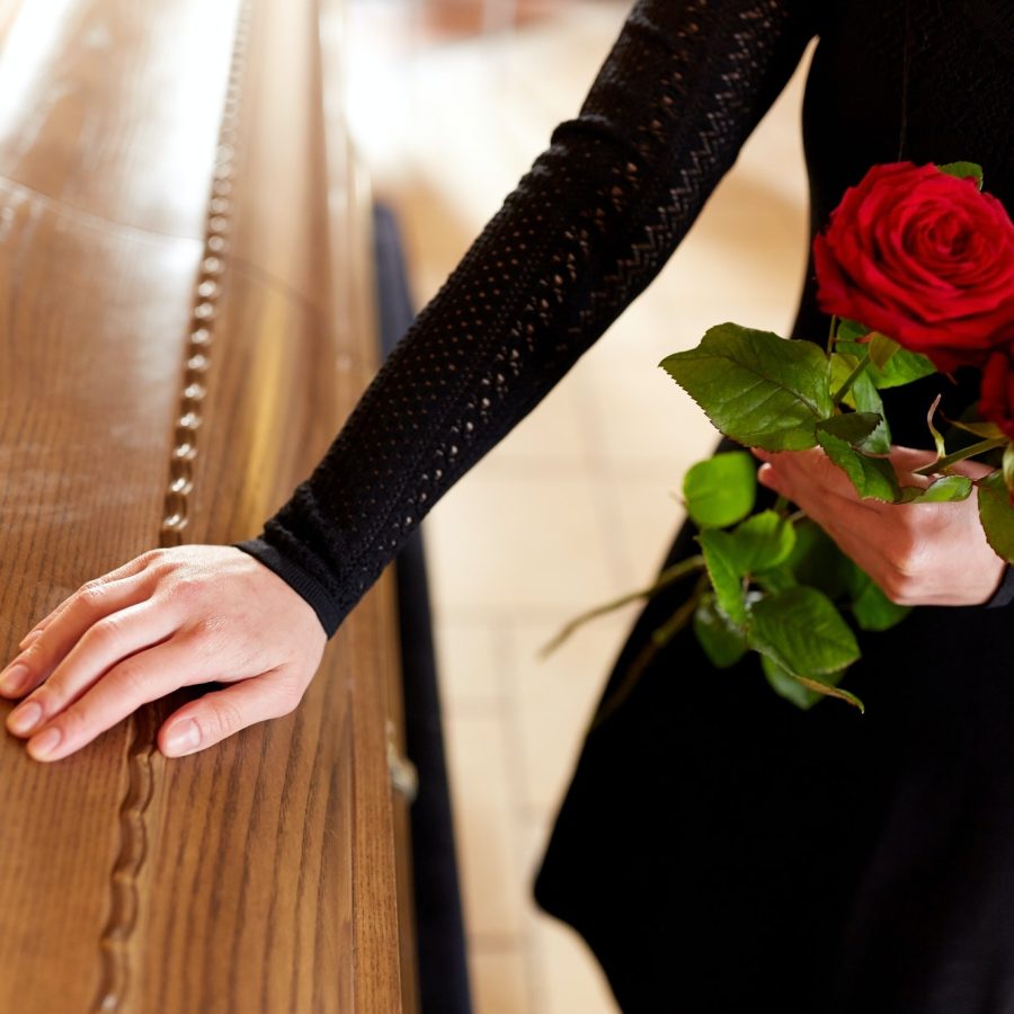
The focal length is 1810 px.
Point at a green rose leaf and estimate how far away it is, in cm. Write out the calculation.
Position in the image: (757, 387)
Edges: (674, 353), (827, 416)
Size in pixels = √((827 − 674)² + (416 − 353)²) = 165 px
Physical size ≈ 8.4 cm
Depth = focal length × physical size ÷ size in pixels = 1810 × 8.4 ÷ 165 = 92.1 cm
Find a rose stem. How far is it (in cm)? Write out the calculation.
Position in the image: (625, 599)
Edges: (539, 651), (703, 558)
Size in pixels = √((703 − 539)² + (651 − 558)²) = 189 px
Physical size ≈ 13.2 cm
Depth = focal length × physical size ÷ size in pixels = 1810 × 13.2 ÷ 189 = 126.4 cm
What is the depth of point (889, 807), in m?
1.205
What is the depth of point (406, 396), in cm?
105.4
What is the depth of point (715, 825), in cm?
129.5
